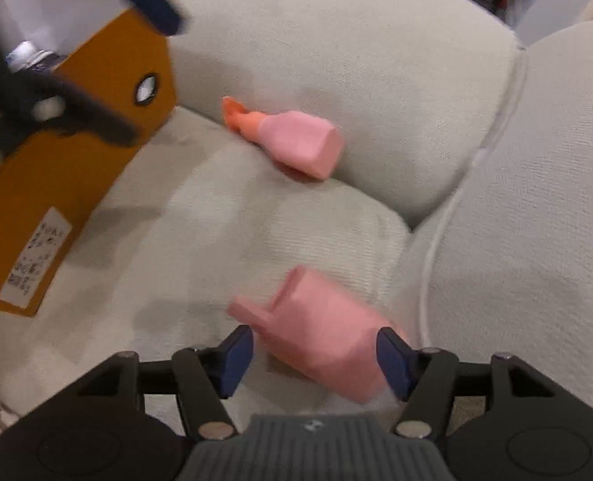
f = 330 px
the cup seen at (325, 333) camera distance = 19 cm.
camera depth of the spot at (244, 28) = 29 cm.
depth at the spot at (346, 49) = 29 cm.
est. distance the sofa seen at (411, 63) to the bottle seen at (296, 142) = 15 cm.
the sofa seen at (411, 63) camera depth = 29 cm.
the cup seen at (325, 333) ↔ the spot at (346, 49) distance = 26 cm.
